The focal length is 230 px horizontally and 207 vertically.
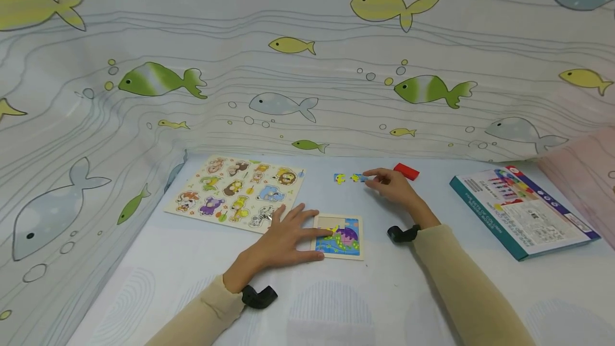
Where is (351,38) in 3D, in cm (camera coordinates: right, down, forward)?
(7.7, -28.8, 43.4)

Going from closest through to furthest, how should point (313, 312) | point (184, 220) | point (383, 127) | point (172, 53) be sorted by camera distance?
1. point (313, 312)
2. point (172, 53)
3. point (184, 220)
4. point (383, 127)

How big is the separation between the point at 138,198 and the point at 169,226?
92 mm

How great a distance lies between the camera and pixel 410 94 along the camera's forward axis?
51.4 cm

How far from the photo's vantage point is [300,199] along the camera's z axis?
1.813ft

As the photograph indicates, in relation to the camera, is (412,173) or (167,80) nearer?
(167,80)

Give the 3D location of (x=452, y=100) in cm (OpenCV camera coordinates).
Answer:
(32.6, -18.7, 52.1)

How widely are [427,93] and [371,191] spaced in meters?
0.28

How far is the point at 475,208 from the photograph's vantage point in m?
0.52

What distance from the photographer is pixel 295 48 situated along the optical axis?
17.58 inches

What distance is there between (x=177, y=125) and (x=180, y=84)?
112mm

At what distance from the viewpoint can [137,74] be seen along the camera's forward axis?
43.4 centimetres

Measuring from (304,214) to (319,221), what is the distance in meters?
0.04

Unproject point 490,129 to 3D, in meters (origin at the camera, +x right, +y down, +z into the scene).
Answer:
(0.449, -0.123, 0.567)

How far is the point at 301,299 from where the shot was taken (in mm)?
401

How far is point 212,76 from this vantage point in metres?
0.48

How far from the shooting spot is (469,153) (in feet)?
2.05

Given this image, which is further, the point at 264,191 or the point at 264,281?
the point at 264,191

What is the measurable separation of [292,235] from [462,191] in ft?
1.41

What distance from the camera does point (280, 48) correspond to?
447 mm

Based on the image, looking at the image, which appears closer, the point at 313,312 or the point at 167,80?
the point at 313,312

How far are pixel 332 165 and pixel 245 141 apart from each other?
26.1 centimetres

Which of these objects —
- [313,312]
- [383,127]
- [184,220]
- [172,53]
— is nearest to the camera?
[313,312]
